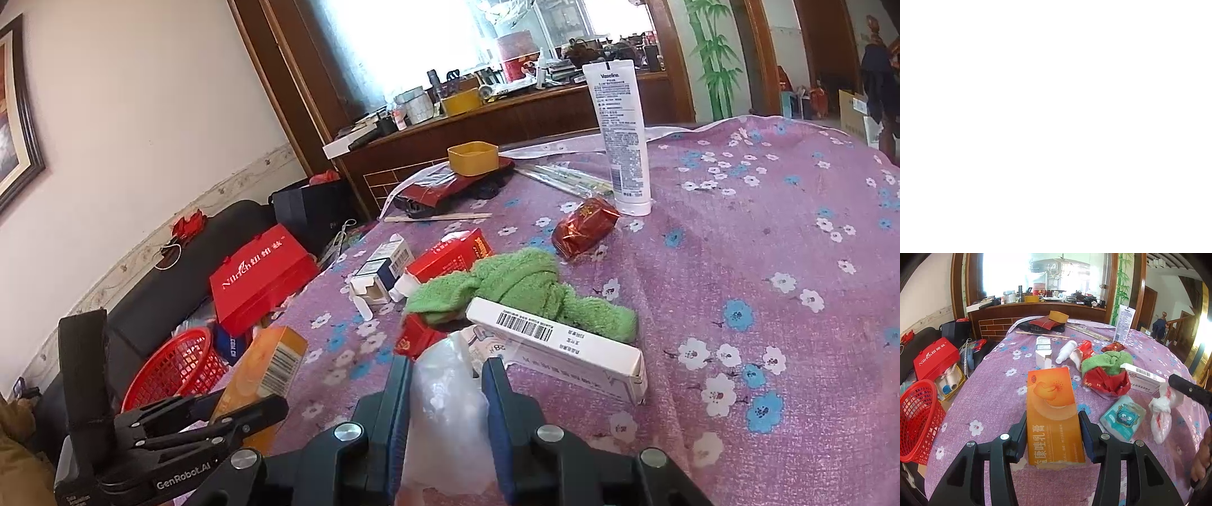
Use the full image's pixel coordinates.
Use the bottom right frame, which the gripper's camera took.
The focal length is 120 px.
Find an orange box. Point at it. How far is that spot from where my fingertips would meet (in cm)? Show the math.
Where the fingertips would meet: pixel (1054, 413), depth ~ 13.1 cm
Orange box: pixel (1054, 415), depth ~ 10.2 cm
Ahead = object depth - fingertip depth = 10.2 - 13.1 = -2.9 cm
Right of the fingertips ~ -0.1 cm
Down from the fingertips ~ -0.7 cm
Distance = sqrt(ahead**2 + right**2 + down**2) = sqrt((-2.9)**2 + (-0.1)**2 + (-0.7)**2) = 3.0 cm
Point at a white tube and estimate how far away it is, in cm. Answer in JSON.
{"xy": [1124, 324], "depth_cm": 32.4}
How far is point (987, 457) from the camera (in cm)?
6.0
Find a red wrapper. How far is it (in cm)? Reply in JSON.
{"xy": [1104, 382], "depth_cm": 19.7}
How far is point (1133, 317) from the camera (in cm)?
71.2
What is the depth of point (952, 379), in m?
0.516
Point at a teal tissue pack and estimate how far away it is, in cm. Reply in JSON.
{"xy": [1123, 417], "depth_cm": 15.1}
